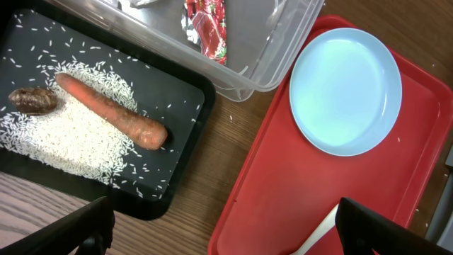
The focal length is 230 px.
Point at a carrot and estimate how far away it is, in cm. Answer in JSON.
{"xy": [146, 132], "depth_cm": 26.6}
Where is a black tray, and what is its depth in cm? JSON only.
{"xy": [146, 208], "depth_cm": 29.4}
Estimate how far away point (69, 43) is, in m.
0.279
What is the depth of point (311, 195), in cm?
35.0
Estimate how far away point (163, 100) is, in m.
0.303
